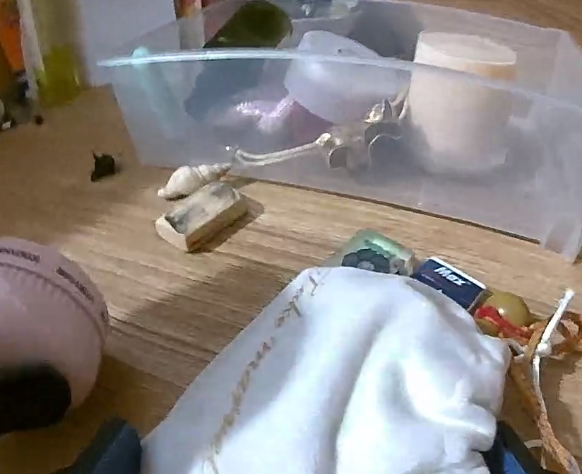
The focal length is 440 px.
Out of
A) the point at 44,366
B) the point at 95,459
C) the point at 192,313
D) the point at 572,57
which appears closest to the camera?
the point at 95,459

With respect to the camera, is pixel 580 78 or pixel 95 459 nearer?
pixel 95 459

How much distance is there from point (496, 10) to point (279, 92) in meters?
0.275

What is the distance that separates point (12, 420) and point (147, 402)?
5.4cm

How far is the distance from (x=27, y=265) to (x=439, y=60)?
0.627ft

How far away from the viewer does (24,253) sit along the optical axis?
0.352 ft

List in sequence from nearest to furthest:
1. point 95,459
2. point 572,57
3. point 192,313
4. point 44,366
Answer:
1. point 95,459
2. point 44,366
3. point 192,313
4. point 572,57

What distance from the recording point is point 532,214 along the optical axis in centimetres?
17.3

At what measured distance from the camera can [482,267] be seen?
0.174m

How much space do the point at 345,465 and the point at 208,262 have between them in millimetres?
120

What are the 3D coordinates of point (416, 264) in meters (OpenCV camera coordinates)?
(0.052, 0.011, 0.175)

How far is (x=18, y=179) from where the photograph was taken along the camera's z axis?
0.266 meters

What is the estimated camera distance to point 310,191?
0.220 m

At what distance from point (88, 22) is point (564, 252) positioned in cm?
42.5

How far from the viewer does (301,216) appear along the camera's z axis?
20.4 cm

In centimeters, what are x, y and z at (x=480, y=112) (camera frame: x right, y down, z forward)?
(7.3, -5.1, 15.5)

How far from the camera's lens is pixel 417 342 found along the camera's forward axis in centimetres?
9.7

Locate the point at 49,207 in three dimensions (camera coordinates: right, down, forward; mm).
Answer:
(-143, -22, 231)

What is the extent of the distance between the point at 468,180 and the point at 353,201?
0.188 ft

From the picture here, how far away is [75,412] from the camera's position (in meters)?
0.131

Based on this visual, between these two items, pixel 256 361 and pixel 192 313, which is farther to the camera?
pixel 192 313

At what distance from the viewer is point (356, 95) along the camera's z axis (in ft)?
0.570

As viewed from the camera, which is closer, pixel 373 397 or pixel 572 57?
pixel 373 397
